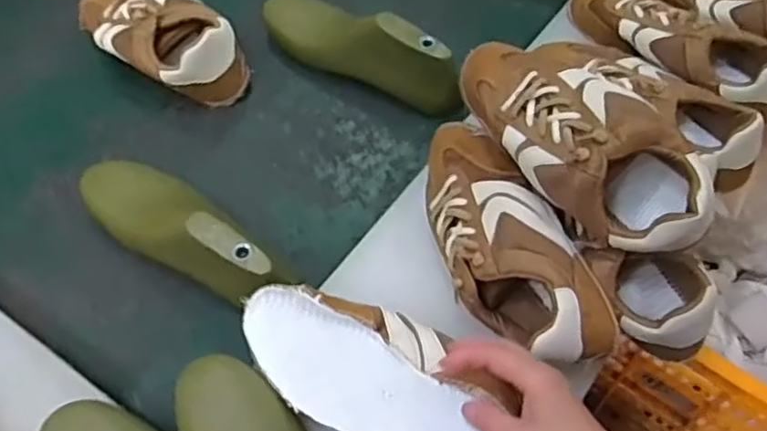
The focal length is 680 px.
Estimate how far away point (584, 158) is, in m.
0.51
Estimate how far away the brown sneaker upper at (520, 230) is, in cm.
57.4
